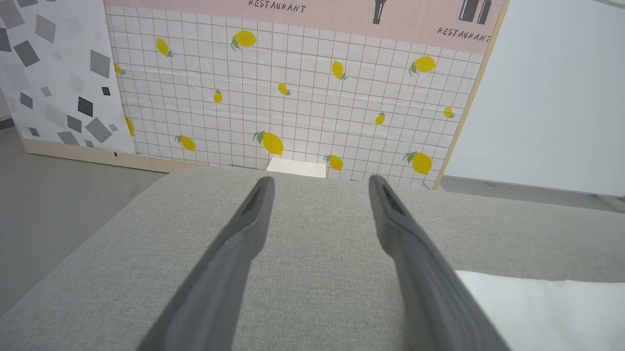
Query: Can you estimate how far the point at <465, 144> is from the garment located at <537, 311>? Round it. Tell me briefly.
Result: About 1.00 meters.
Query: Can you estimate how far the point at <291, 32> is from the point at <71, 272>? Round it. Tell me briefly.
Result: About 0.78 meters.
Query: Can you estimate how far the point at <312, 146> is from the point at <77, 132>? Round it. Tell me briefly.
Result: About 1.00 meters.
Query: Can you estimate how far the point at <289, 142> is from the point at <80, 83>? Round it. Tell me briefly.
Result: About 0.82 meters.
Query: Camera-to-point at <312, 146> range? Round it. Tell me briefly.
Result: Roughly 0.95 meters from the viewpoint.
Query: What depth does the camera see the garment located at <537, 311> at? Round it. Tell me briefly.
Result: Roughly 0.23 meters.
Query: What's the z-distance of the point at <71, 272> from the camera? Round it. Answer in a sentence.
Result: The depth is 0.23 meters.
